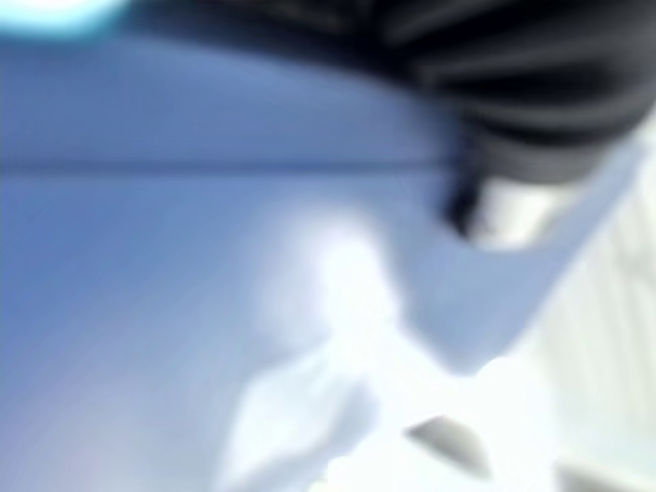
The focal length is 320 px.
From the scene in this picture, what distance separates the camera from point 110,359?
0.064 metres

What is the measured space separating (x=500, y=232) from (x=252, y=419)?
8.9 centimetres

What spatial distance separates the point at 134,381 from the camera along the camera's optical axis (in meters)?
0.069

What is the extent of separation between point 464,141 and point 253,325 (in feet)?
0.222

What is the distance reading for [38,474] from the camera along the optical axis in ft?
0.241

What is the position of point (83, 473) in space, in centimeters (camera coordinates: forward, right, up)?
(7.8, -6.1, -5.0)

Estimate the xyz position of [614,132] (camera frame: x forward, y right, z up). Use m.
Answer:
(0.061, 0.053, 0.026)

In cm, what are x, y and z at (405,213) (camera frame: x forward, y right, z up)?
(8.0, 1.8, 1.3)

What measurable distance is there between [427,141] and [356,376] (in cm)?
7.7

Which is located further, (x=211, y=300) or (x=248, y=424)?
(x=248, y=424)

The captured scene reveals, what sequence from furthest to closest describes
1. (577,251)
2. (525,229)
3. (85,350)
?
(577,251) → (525,229) → (85,350)

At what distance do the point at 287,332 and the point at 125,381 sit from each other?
0.036m

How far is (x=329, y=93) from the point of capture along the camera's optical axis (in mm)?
56

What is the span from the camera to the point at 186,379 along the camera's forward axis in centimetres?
7.6

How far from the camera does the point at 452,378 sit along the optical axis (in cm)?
14.5

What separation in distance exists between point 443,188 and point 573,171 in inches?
1.07

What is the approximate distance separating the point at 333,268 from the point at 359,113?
35 millimetres

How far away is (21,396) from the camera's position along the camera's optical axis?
5.9 cm

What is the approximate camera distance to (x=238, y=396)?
0.289ft

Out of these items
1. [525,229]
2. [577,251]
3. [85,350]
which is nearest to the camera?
[85,350]

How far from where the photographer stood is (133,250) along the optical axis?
0.054 meters

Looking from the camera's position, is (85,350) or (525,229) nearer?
(85,350)

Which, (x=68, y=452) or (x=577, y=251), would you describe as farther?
(x=577, y=251)
